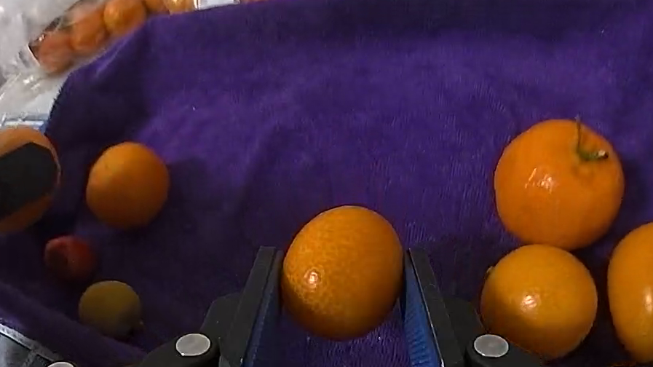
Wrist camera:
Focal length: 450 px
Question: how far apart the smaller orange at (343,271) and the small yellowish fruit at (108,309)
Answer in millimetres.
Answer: That's roughly 102 mm.

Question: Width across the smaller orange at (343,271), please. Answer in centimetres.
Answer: 3.0 cm

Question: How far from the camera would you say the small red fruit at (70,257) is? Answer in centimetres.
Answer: The small red fruit at (70,257) sits about 16.8 cm away.

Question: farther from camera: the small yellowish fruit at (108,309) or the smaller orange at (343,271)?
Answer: Farther: the small yellowish fruit

